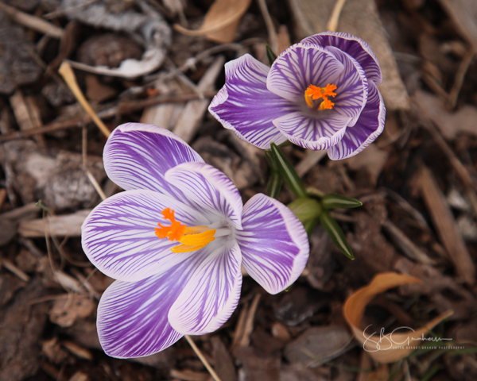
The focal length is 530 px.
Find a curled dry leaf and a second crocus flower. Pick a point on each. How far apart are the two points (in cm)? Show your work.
Curled dry leaf: pixel (389, 340), depth: about 20.2 cm
Second crocus flower: pixel (306, 97), depth: about 18.4 cm
Offset across the image: about 9.6 cm
Depth offset = 20.2 - 18.4 = 1.8 cm
Distance = sqrt(offset across the image^2 + depth offset^2) = sqrt(9.6^2 + 1.8^2) = 9.8 cm
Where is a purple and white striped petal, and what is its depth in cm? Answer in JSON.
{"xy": [133, 234], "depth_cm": 17.0}
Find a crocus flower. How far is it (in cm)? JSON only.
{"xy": [179, 244], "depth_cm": 17.5}
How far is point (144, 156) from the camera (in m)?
0.170
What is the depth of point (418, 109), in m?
0.245
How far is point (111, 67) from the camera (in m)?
0.226
